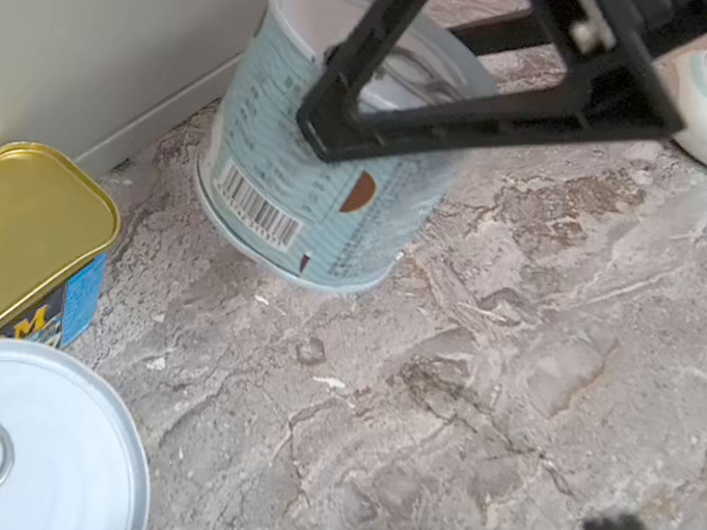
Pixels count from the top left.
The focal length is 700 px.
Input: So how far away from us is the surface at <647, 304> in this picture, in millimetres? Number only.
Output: 385
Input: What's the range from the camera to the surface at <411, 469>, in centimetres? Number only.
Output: 27.7
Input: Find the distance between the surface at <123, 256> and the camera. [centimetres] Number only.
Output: 28.2
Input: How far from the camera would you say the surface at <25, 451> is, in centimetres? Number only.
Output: 16.6
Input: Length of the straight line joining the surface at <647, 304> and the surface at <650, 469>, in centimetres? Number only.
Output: 9.1
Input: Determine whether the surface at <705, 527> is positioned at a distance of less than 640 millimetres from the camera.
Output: yes
